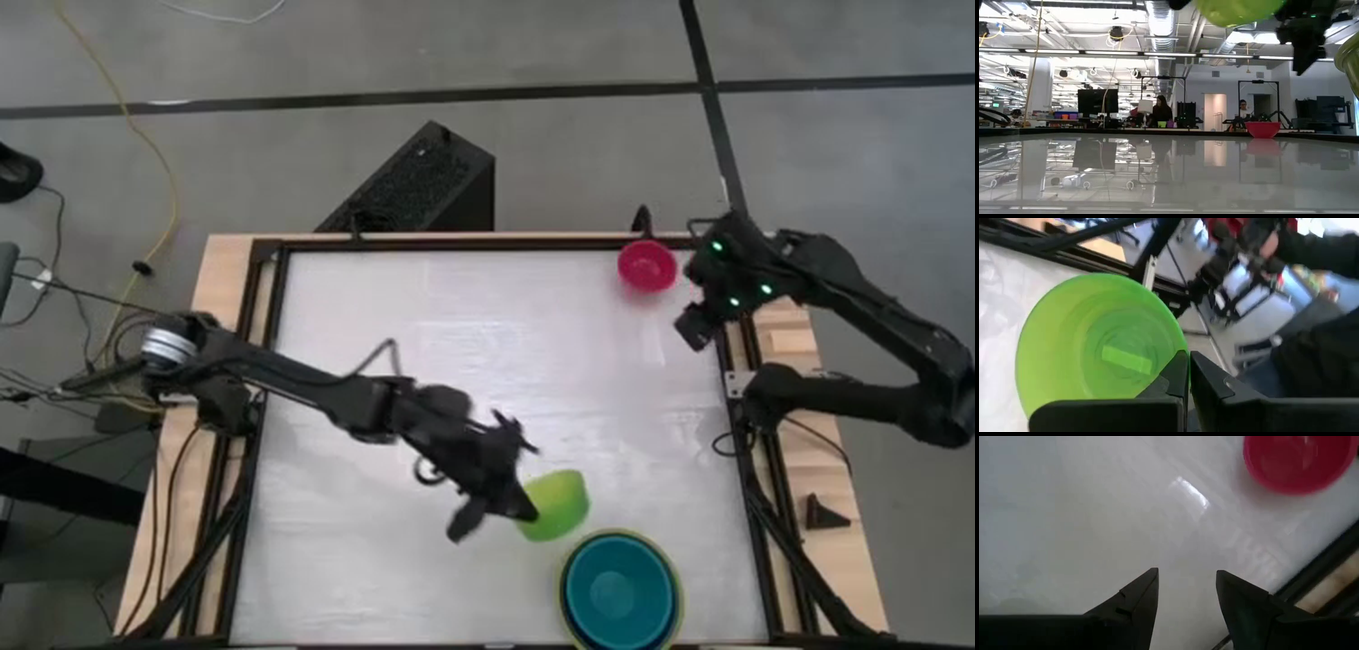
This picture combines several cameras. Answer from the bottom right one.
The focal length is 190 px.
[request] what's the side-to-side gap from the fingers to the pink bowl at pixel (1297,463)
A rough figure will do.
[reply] 15 centimetres to the right.
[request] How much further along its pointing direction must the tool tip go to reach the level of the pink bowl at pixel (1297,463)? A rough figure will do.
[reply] 16 centimetres.
